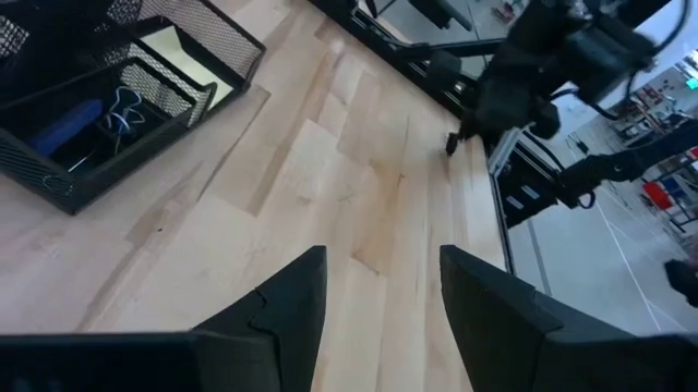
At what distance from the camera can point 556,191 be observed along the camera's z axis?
29.74 inches

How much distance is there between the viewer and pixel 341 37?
569 mm

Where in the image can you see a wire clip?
(123, 103)

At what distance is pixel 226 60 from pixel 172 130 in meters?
0.124

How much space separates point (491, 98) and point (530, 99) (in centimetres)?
4.7

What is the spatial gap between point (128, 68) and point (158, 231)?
12.5 cm

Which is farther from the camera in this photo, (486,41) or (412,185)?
(486,41)

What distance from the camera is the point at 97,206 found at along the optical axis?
21.7 centimetres

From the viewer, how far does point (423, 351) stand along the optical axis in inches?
11.95

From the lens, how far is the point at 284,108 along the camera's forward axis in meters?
0.379

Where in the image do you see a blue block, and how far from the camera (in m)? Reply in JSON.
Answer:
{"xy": [69, 125], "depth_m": 0.220}

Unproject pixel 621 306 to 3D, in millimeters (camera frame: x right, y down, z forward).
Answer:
(2140, 845, 2781)

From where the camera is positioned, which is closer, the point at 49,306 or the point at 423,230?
the point at 49,306

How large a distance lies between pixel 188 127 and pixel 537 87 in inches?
15.21

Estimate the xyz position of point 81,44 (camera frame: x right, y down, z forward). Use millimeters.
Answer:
(-174, -101, 225)

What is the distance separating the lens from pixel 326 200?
0.338 m

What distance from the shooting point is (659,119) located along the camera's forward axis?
3.578m

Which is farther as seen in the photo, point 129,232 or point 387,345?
point 387,345

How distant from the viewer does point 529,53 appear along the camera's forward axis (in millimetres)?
398
